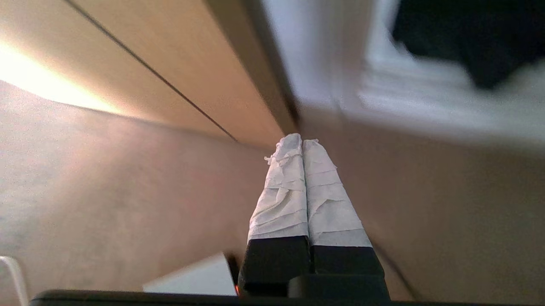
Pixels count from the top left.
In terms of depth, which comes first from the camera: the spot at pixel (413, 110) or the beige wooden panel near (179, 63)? beige wooden panel near (179, 63)
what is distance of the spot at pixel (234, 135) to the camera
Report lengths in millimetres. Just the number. 678
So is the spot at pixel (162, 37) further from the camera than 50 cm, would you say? No
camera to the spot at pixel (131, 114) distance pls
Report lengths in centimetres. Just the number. 78.1
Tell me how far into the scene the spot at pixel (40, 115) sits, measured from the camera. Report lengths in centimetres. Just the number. 92.6
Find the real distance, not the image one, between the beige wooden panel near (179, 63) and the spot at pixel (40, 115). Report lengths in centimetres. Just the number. 87.7
